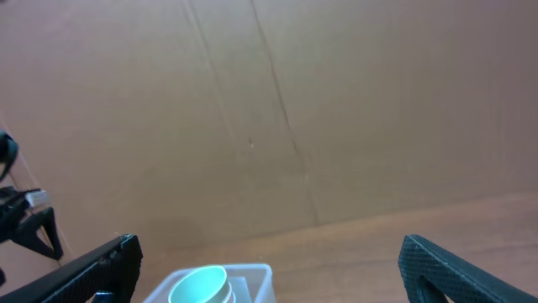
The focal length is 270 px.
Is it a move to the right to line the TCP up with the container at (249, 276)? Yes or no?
no
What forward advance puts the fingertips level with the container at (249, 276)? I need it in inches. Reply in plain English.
In the pointing direction, the distance still to close between the jaws and the container at (249, 276) is 8 in.
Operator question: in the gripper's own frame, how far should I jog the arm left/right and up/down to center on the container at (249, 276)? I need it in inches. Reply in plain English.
To center the container at (249, 276) on the tool axis, the gripper moves 1 in left and 10 in down.
